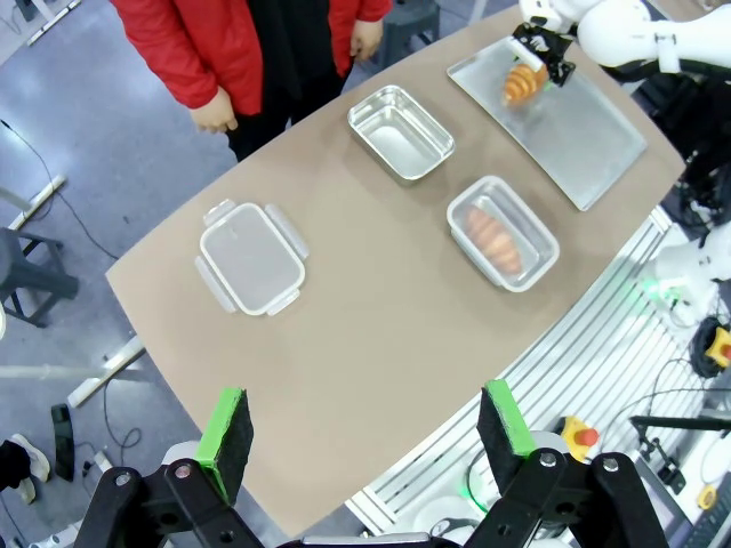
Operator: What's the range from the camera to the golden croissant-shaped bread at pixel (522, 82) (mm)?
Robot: Close to 758 mm.
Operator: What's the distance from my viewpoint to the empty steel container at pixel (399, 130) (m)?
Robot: 0.763 m, roughly.
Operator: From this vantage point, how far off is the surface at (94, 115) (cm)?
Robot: It's 173.8 cm away.
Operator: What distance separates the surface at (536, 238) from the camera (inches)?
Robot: Around 27.2 in.
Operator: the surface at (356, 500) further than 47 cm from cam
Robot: yes
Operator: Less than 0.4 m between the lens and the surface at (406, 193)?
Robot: no
